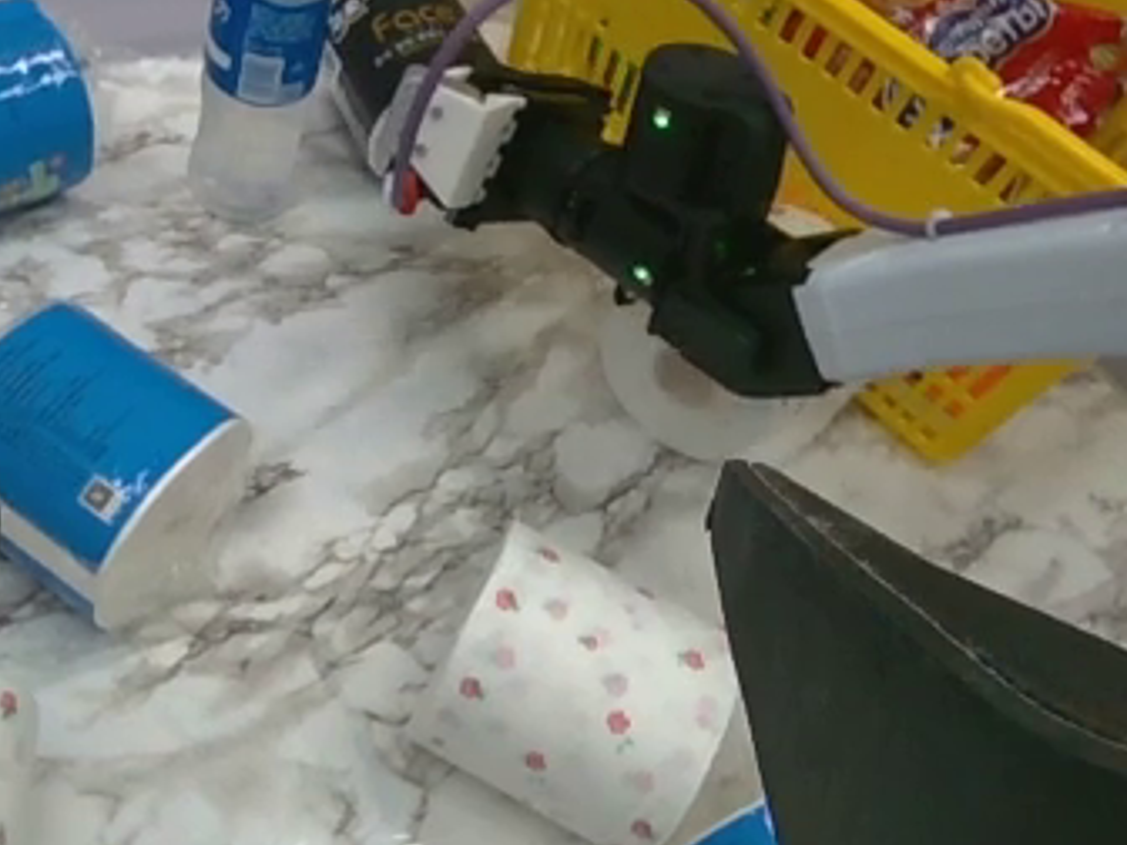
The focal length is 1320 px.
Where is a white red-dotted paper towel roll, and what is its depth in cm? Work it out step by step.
Position in the image: (585, 695)
Edge pixels: (460, 633), (709, 763)
Span in pixels = √((709 − 460)² + (763 − 633)²) = 281 px
True span ≈ 11.3 cm
Depth = focal length × true span ÷ span in pixels = 1320 × 11.3 ÷ 281 = 53.1 cm
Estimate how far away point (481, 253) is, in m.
0.823
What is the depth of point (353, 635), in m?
0.636
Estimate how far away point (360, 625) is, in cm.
64.0
